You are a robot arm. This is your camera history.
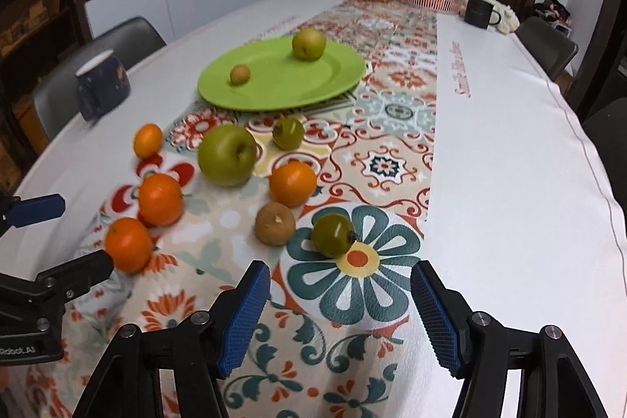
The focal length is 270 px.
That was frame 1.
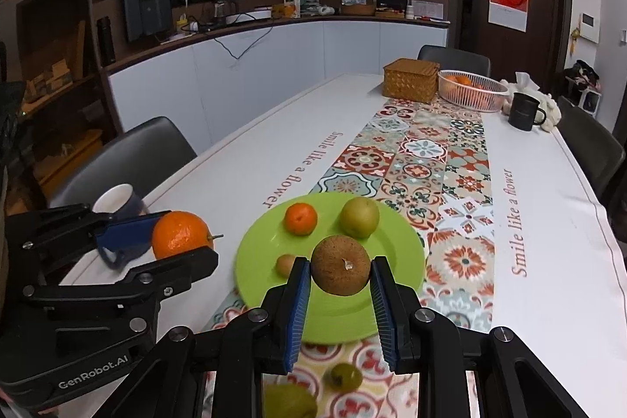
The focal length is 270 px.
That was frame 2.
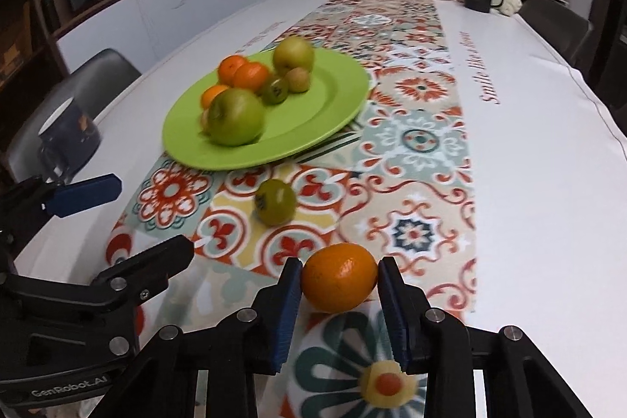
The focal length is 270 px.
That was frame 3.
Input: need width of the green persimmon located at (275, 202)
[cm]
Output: 2.7 centimetres
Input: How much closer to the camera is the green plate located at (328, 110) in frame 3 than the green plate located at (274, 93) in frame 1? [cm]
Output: 6.6 centimetres
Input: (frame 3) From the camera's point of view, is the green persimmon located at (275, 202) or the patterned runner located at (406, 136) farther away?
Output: the patterned runner
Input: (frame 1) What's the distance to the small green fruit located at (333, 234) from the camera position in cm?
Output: 16.4 centimetres
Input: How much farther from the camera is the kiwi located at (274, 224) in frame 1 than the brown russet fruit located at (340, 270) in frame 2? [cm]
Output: 5.8 centimetres
